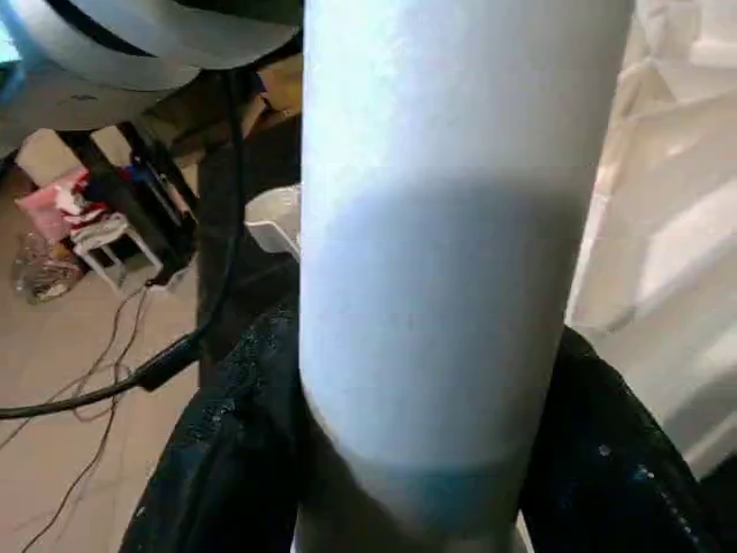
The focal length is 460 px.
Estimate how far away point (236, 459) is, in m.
0.06
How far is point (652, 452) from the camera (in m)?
0.06
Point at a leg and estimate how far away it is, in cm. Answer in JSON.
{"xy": [448, 288], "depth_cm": 5.8}
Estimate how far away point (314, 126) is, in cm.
6.1
